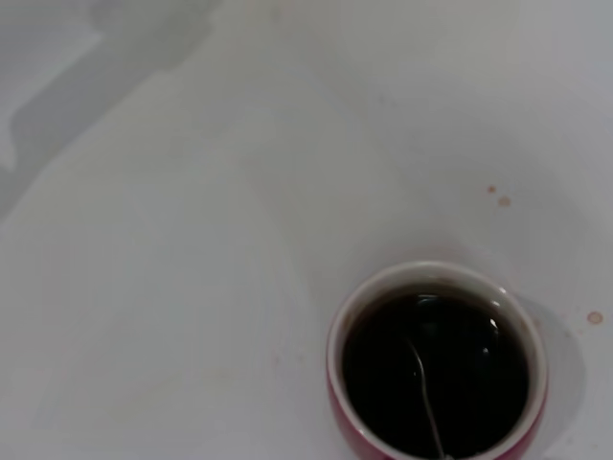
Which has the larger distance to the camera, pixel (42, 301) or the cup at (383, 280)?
Pixel (42, 301)
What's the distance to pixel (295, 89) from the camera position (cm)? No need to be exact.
38 centimetres
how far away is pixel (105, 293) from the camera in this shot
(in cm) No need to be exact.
34 centimetres
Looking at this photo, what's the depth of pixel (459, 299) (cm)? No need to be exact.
25 centimetres
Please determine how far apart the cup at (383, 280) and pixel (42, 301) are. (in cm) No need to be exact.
22 centimetres
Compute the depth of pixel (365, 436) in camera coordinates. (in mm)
204 millimetres
